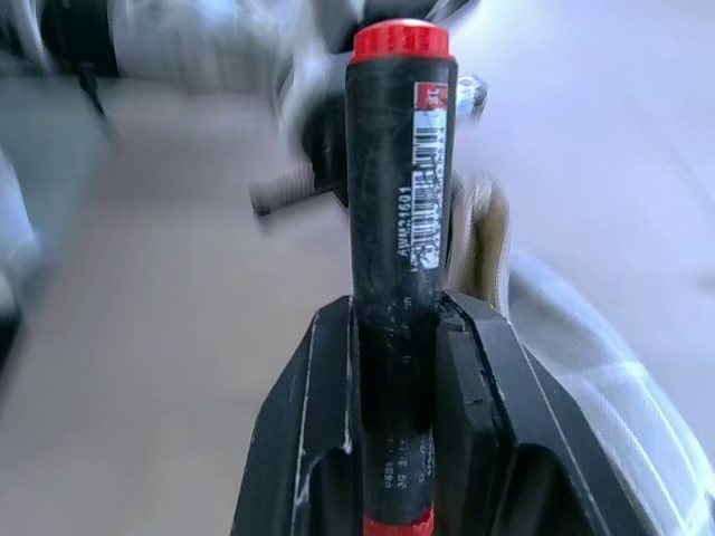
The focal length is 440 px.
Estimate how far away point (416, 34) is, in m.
0.070
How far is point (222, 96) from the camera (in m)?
0.287
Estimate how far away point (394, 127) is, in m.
0.073
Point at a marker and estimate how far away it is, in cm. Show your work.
Location: (399, 257)
Opposite edges: (353, 278), (442, 278)
Apparent size = 442 − 353 = 89 px
Actual size ≈ 1.7 cm
Depth = focal length × actual size ÷ apparent size = 440 × 1.7 ÷ 89 = 8.4 cm
